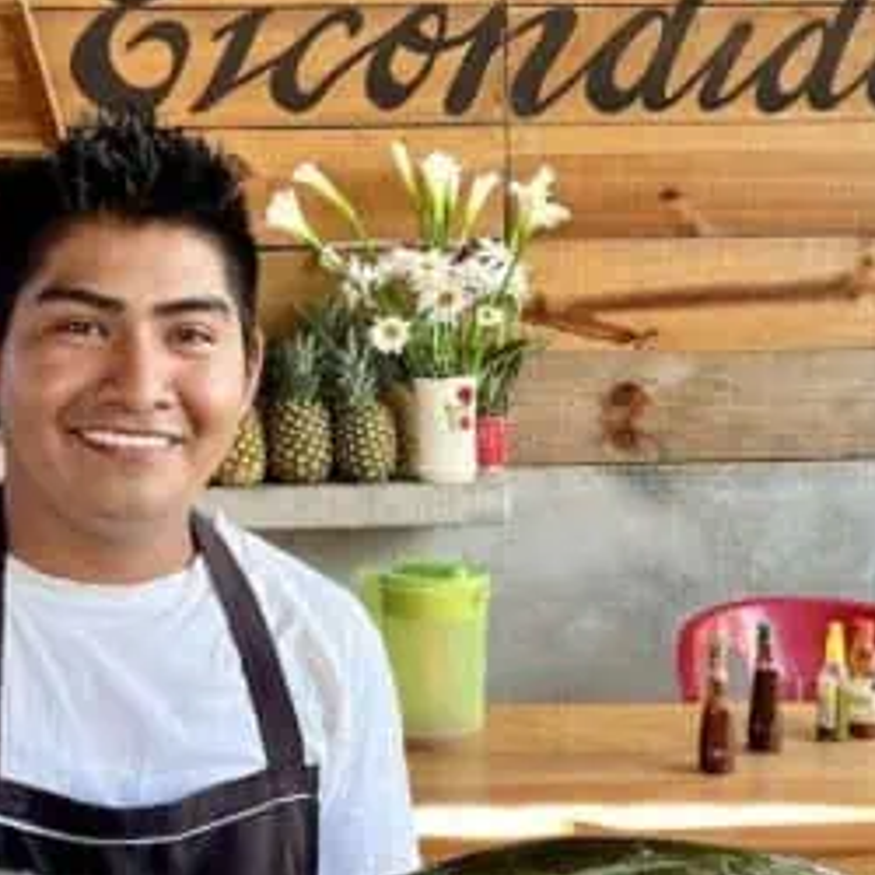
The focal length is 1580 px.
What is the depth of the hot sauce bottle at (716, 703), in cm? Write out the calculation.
Edge pixels: (717, 634), (716, 774)
Physical size ≈ 26.2 cm
Size in pixels = √((717 − 716)² + (774 − 634)²) = 140 px
Distance from the camera = focal length × physical size ÷ size in pixels = 1580 × 26.2 ÷ 140 = 295.7 cm
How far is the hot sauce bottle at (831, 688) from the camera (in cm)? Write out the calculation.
Edge pixels: (832, 621), (830, 740)
Physical size ≈ 23.7 cm
Size in pixels = √((832 − 830)² + (740 − 621)²) = 119 px
Distance from the camera = focal length × physical size ÷ size in pixels = 1580 × 23.7 ÷ 119 = 314.7 cm
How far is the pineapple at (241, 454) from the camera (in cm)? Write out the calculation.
Edge pixels: (259, 411), (221, 487)
Physical size ≈ 23.4 cm
Size in pixels = √((259 − 221)² + (487 − 411)²) = 85 px
Distance from the camera = focal length × physical size ÷ size in pixels = 1580 × 23.4 ÷ 85 = 435.0 cm
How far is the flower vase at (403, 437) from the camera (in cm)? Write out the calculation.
Edge pixels: (401, 381), (411, 480)
Physical size ≈ 28.2 cm
Size in pixels = √((411 − 401)² + (480 − 381)²) = 100 px
Distance from the camera = focal length × physical size ÷ size in pixels = 1580 × 28.2 ÷ 100 = 445.6 cm
